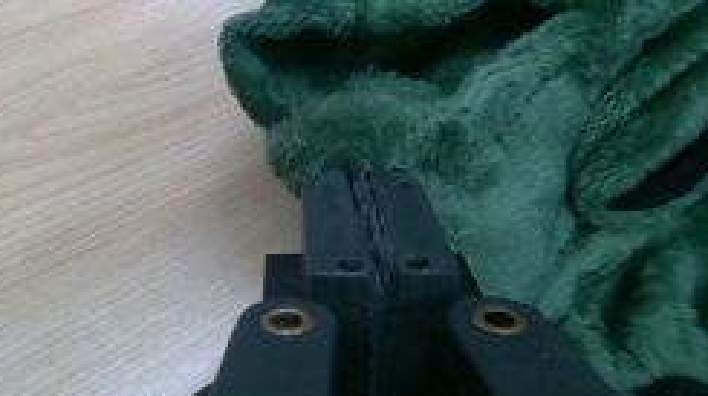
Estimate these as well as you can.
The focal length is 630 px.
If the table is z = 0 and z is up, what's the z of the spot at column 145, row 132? approx. 0.0 centimetres
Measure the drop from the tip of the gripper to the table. approx. 7.3 centimetres
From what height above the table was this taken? approx. 17.3 centimetres
